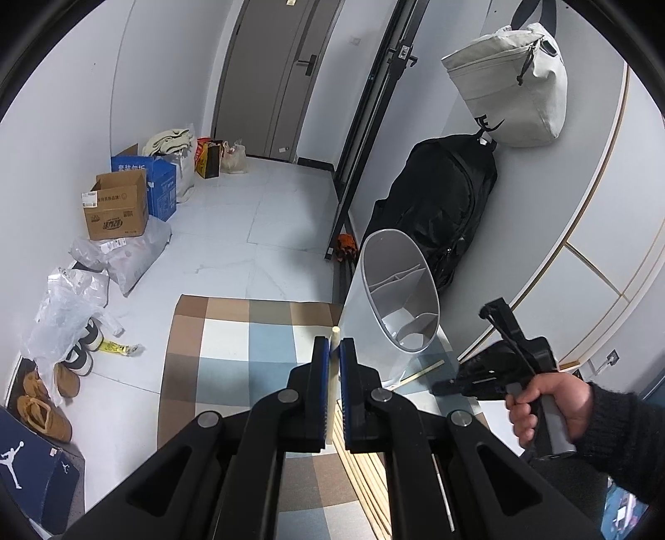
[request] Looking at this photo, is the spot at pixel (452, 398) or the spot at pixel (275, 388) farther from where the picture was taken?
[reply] spot at pixel (452, 398)
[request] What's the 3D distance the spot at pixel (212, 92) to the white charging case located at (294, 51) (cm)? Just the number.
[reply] Can't see any white charging case.
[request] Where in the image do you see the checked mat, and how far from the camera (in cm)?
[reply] (233, 345), 31 cm
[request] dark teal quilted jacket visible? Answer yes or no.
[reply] No.
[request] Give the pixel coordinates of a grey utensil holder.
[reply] (399, 287)
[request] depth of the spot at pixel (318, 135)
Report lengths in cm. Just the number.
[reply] 211
